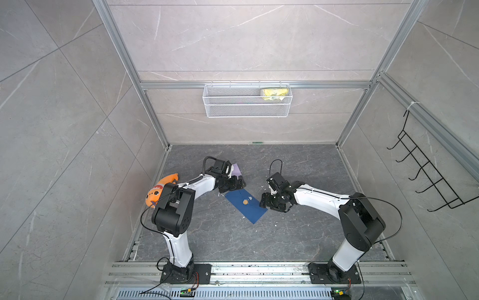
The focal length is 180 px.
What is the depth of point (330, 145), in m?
1.251
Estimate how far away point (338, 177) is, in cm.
106.6
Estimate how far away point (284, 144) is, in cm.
124.9
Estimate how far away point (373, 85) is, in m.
0.922
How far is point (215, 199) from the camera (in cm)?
97.4
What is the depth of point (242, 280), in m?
0.741
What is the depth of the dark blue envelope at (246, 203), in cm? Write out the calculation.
Edges: (238, 211), (254, 195)
Actual size ≈ 12.1 cm
Size in the image = √((254 - 238)² + (211 - 195)²) = 23 px
Depth = focal length × actual size / size in the image = 180 × 12.1 / 23 = 94.7 cm
